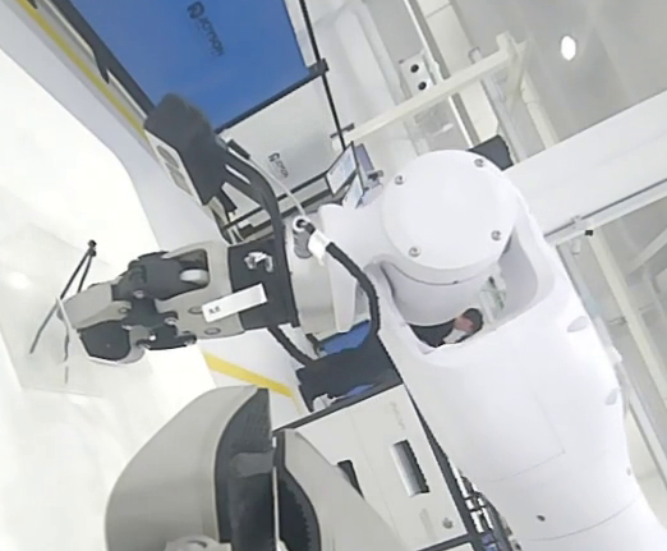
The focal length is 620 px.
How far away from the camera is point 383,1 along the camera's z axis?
5246 millimetres

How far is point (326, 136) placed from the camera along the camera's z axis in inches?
154.51

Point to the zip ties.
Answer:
(65, 301)

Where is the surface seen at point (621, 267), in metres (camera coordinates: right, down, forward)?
(2.203, -0.013, 4.879)

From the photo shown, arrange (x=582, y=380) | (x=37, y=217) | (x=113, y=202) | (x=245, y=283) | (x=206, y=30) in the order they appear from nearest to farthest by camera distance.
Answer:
(x=582, y=380)
(x=245, y=283)
(x=37, y=217)
(x=113, y=202)
(x=206, y=30)

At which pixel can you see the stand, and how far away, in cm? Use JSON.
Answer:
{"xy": [24, 331], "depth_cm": 35.9}

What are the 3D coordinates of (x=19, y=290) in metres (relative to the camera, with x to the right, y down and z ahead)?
(-0.211, 0.008, 0.378)

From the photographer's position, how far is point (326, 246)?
34.1cm

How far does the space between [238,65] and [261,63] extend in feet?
0.402

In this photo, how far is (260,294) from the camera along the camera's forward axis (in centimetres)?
35.0

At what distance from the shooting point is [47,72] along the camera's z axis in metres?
2.069

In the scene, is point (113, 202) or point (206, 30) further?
point (206, 30)

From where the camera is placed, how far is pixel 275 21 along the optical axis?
9.498 ft

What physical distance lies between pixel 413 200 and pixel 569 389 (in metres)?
0.131

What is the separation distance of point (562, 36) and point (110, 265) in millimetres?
4914

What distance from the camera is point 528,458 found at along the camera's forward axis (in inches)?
12.08

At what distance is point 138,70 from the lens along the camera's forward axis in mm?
2772

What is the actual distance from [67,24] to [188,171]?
2.431m

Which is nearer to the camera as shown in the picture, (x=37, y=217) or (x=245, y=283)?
(x=245, y=283)
